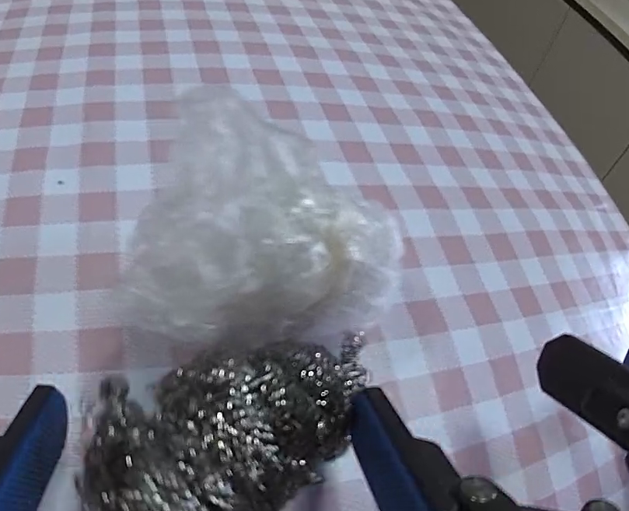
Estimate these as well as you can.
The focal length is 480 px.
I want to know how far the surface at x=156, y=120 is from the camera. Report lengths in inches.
7.6 in.
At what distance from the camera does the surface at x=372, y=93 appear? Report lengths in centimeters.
25.3 cm.
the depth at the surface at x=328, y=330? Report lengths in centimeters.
12.3 cm.
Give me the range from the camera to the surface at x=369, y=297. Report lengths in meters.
0.127 m.
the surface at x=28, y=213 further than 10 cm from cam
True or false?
True.
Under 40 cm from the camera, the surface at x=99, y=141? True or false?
True.
